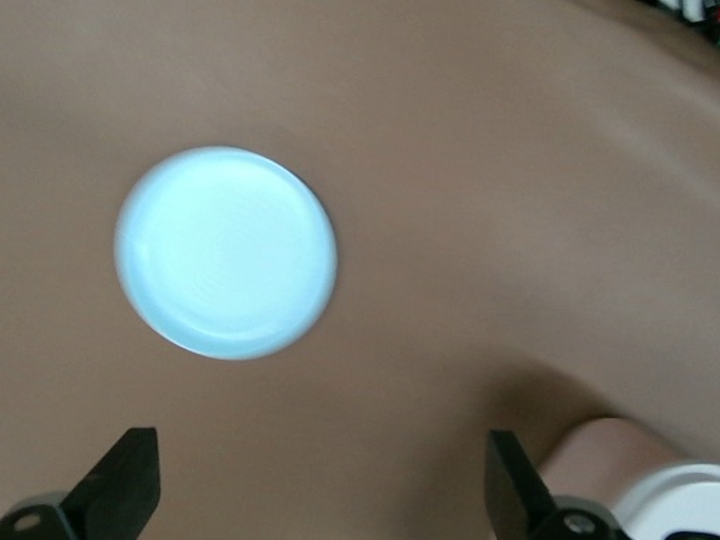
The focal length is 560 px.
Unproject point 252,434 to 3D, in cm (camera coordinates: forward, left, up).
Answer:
(53.6, 10.3, -15.8)

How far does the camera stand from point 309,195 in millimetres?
485

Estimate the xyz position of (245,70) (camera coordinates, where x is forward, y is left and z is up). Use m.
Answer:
(0.477, 0.100, 0.174)

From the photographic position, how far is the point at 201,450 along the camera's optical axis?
1.761 ft

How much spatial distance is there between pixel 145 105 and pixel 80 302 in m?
0.189

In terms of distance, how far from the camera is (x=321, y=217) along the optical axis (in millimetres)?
489

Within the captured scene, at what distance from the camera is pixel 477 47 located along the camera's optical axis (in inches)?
19.05

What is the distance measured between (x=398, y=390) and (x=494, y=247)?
0.164 metres

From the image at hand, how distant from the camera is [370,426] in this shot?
54.1cm

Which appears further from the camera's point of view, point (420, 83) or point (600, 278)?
point (600, 278)

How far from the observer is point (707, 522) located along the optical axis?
1.320 ft

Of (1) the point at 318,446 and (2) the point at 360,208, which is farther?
(1) the point at 318,446

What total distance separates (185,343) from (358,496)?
22.7 cm

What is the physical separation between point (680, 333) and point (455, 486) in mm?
266

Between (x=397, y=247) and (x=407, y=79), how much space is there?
0.150 meters

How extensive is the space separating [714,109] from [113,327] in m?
0.590

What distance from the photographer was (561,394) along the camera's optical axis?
0.545 meters

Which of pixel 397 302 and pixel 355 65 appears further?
pixel 397 302

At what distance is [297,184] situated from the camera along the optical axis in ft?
1.585

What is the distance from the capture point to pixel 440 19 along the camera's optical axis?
478 mm

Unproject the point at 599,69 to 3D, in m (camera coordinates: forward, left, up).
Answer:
(0.493, -0.215, 0.181)
